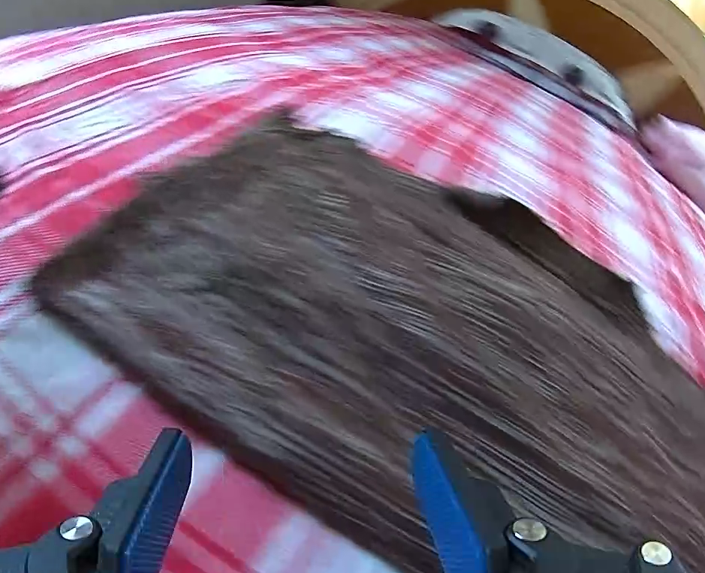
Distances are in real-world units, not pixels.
What distance separates pixel <428, 117> from pixel <151, 34>? Reply in plain English.
=> Between pixel <428, 117> and pixel <151, 34>, the distance is 16.0 inches.
From where the camera stands, is pixel <426, 27> or pixel <432, 339> closer? Reply in plain English.
=> Of pixel <426, 27> and pixel <432, 339>, nearest the camera position is pixel <432, 339>.
How far is pixel <227, 568> away from pixel <426, 27>? Reply in plain English.
=> Straight-line distance, pixel <227, 568> to pixel <426, 27>: 60.2 inches.
I need the actual distance from pixel <118, 73> to pixel <627, 487>, not the on-screen one. Reply in plain English.
=> Taking depth into account, pixel <118, 73> and pixel <627, 487> are 22.2 inches apart.
I'd like to know which is nearer the camera: pixel <227, 568> or pixel <151, 34>. Reply in plain English.
=> Checking pixel <227, 568> against pixel <151, 34>, the one with less depth is pixel <227, 568>.
What depth does the camera see pixel <428, 117> at? Reply in plain English.
=> The distance between the lens and pixel <428, 117> is 21.5 inches.
Guess how far pixel <118, 73> is from the lens. Reply in plain English.
=> Seen from the camera, pixel <118, 73> lies at a depth of 16.2 inches.
For this image, determine the depth of pixel <627, 487>. Reply in plain English.
=> Pixel <627, 487> appears at a camera distance of 8.0 inches.
